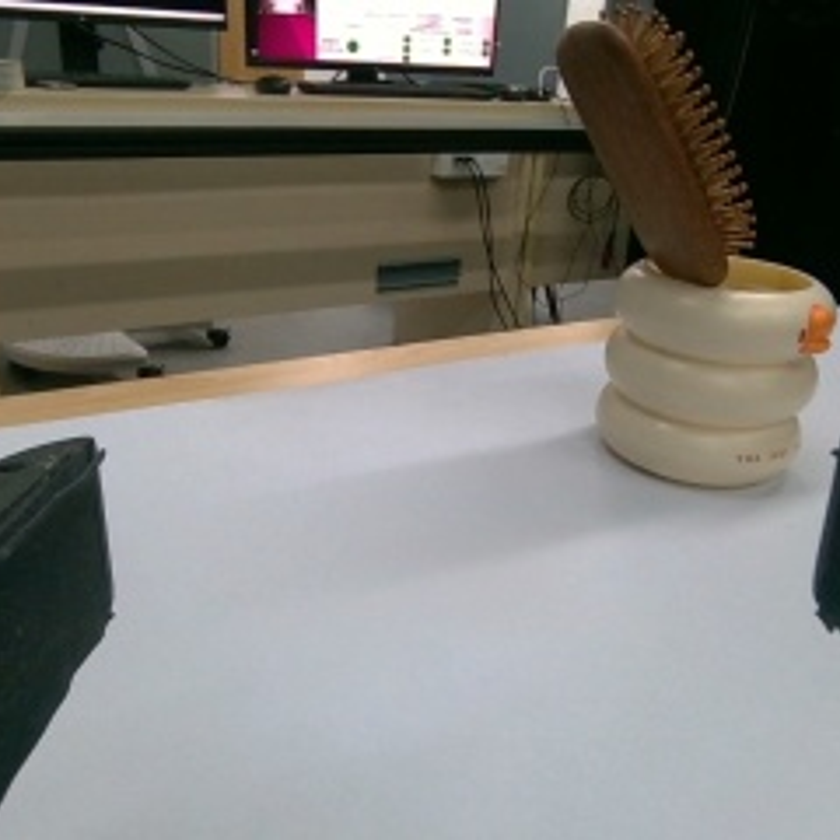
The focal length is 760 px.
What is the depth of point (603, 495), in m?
0.369
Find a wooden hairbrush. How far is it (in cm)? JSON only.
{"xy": [642, 103], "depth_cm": 29.7}
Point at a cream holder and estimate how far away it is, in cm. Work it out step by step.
Position in the image: (708, 365)
Endpoints: (606, 347), (812, 390)
Size in pixels = sqrt((812 - 606)**2 + (390 - 347)**2) = 210 px
Physical size ~ 9.7 cm
Depth = focal length * physical size / size in pixels = 760 * 9.7 / 210 = 35.1 cm
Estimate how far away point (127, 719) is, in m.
0.233
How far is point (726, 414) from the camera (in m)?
0.355
